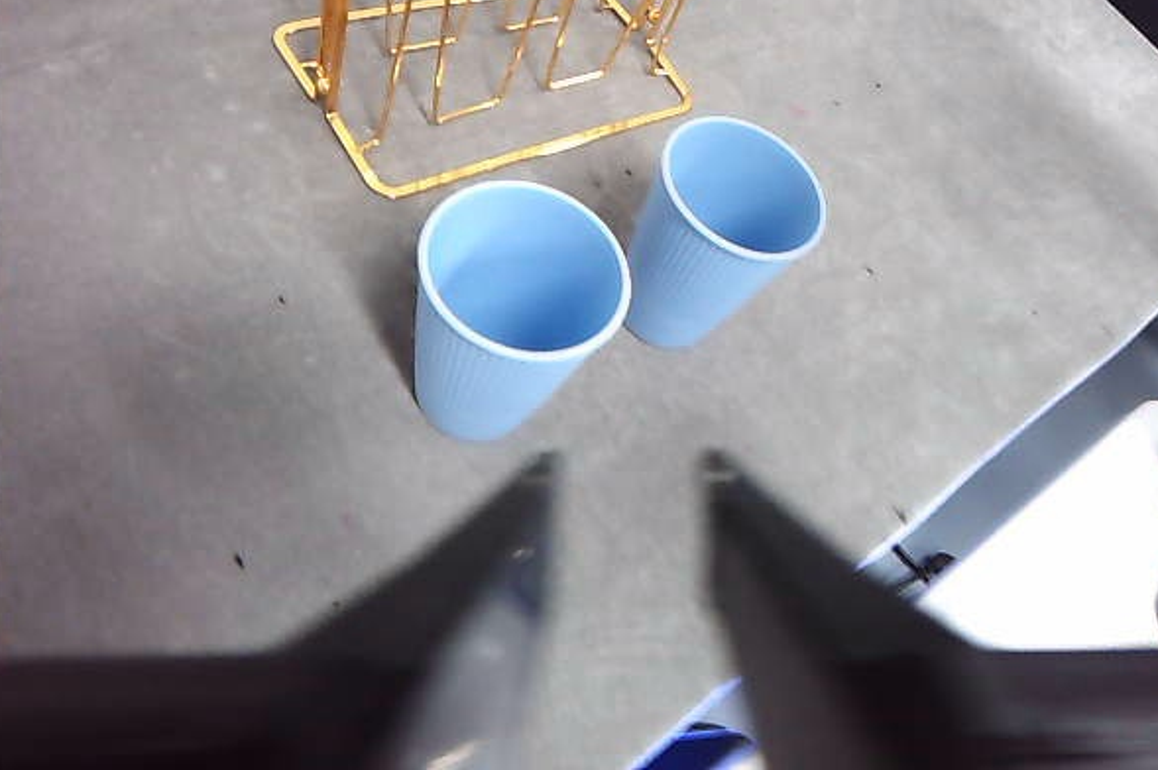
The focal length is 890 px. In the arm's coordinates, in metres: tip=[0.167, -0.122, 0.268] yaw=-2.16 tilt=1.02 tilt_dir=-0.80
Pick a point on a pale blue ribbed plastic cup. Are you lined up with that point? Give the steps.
Pale blue ribbed plastic cup: pixel (736, 205)
Going straight down, the gripper lands at: (411, 765)
Offset right in the picture ~ 0.121 m
Offset up in the picture ~ 0.251 m
Picture right, in the arm's axes = (cos(yaw), sin(yaw)) = (cos(-2.16), sin(-2.16)) = (-0.556, -0.831)
Picture up, in the arm's axes = (-sin(yaw), cos(yaw)) = (0.831, -0.556)
Move = offset right * picture right + offset up * picture up = 0.121 * (-0.556, -0.831) + 0.251 * (0.831, -0.556) = (0.141, -0.240) m
Target = tip + move = (0.167, -0.122) + (0.141, -0.240) = (0.308, -0.362) m
Distance to move = sqrt(0.141**2 + (-0.240)**2) = 0.278 m
Lined up (within 0.02 m)? 0.278 >= 0.02, so no
